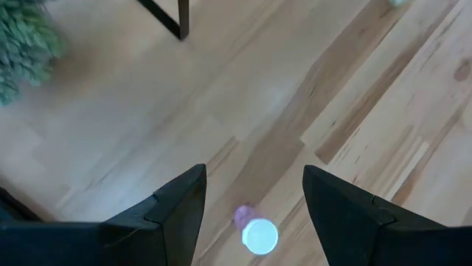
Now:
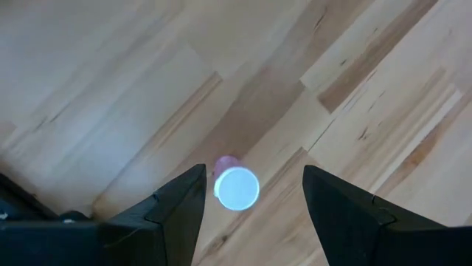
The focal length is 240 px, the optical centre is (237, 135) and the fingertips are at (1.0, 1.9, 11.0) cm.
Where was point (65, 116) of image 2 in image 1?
[111, 177]
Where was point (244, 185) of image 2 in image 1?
[266, 234]
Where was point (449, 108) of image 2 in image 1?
[420, 156]
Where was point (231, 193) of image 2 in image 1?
[256, 241]
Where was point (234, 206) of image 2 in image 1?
[259, 252]
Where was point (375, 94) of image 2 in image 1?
[360, 148]
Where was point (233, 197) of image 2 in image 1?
[258, 244]
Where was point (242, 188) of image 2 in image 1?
[264, 237]
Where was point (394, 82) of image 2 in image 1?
[375, 137]
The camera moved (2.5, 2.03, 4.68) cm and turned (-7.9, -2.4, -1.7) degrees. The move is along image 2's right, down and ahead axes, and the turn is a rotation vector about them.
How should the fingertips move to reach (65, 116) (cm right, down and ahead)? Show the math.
In image 1: (111, 177)
Lens distortion: small
With the camera's turn undone = (111, 177) rotated by (7.9, 2.4, 1.7) degrees = (124, 140)
Parallax in x = 124 - 65 = 59 px
Pixels from centre = 124 - 237 = -113 px
Depth = (focal length × move right - pixels from centre × move ahead) / parallax = (240 × 2.5 - (-113) × 4.68) / 59 = (600 - (-528.84)) / 59 = 1128.84 / 59 = 19.1 cm
Right of the camera ≈ -13.9 cm
Down from the camera ≈ -1.5 cm
Offset = (right, down, depth) - fingertips = (-13.9, -1.5, 19.1) - (1.0, 1.9, 11.0) = (-14.9, -3.4, 8.1) cm
Between the fingers? no
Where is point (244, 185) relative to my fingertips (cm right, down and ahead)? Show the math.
In image 1: (266, 234)
Lens distortion: small
With the camera's turn undone = (266, 234) rotated by (7.9, 2.4, 1.7) degrees = (272, 198)
Parallax in x = 272 - 244 = 28 px
Pixels from centre = 272 - 237 = 35 px
Depth = (focal length × move right - pixels from centre × move ahead) / parallax = (240 × 2.5 - 35 × 4.68) / 28 = (600 - 163.8) / 28 = 436.2 / 28 = 15.6 cm
Right of the camera = (x - centre x) × depth / focal length = (244 - 237) × 15.6 / 240 = 0.5 cm
Down from the camera = (y - centre y) × depth / focal length = (185 - 135) × 15.6 / 240 = 3.2 cm
Offset = (right, down, depth) - fingertips = (0.5, 3.2, 15.6) - (1.0, 1.9, 11.0) = (-0.5, 1.3, 4.6) cm
Between the fingers? no
